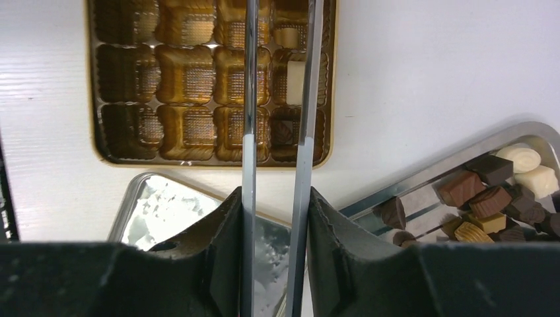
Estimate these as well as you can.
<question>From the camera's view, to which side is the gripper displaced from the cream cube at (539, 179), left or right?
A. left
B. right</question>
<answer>A. left</answer>
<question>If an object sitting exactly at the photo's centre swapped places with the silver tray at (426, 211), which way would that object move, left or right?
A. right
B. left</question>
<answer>A. right</answer>
